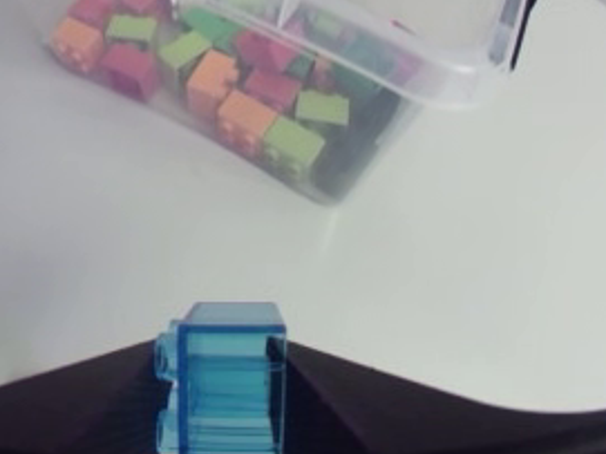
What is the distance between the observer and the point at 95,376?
6.8 cm

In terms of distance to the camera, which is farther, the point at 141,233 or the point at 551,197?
the point at 551,197

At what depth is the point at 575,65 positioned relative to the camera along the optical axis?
0.399 m

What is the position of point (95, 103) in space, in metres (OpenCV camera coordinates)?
(-0.140, -0.085, 0.320)

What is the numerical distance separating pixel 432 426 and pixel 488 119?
34.6cm

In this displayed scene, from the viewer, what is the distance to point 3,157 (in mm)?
297

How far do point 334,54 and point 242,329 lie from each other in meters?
0.098

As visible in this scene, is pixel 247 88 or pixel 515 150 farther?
pixel 515 150

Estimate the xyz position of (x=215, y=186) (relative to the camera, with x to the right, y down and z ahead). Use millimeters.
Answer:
(-54, -25, 310)

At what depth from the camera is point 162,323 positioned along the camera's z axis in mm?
276

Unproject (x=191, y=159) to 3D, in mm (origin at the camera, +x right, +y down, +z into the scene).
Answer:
(-70, -43, 314)

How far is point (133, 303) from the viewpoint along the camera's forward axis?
0.278 metres

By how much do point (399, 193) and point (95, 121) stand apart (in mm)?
207

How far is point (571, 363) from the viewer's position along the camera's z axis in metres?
0.302

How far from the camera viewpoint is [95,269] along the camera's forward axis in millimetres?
281

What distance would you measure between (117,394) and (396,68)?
0.122 m

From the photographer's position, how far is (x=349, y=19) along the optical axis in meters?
0.142

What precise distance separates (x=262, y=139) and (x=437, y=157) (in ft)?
0.430

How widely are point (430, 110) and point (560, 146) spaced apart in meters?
0.114

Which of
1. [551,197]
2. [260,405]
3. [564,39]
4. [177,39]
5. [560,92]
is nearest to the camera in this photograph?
[260,405]

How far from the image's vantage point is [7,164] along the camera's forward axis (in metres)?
0.296

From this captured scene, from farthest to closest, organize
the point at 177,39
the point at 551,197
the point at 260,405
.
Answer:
the point at 551,197
the point at 177,39
the point at 260,405
